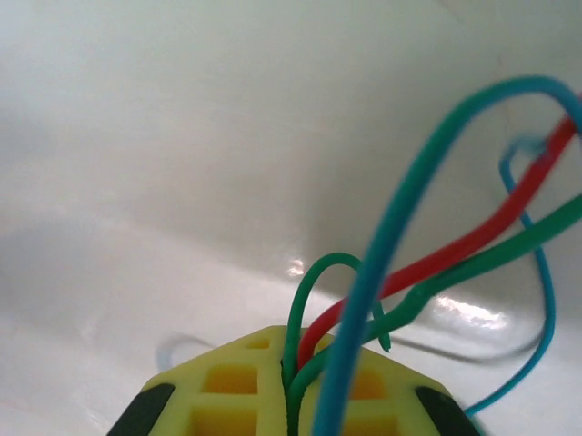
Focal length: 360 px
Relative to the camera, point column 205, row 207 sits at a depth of 11.4 centimeters.
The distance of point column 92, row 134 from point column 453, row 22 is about 11.2 centimeters.
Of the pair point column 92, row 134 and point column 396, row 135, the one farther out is point column 92, row 134.
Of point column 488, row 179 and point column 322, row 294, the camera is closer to point column 488, row 179.
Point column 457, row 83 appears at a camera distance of 8.1 centimeters.
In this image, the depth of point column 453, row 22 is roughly 7.8 centimeters.
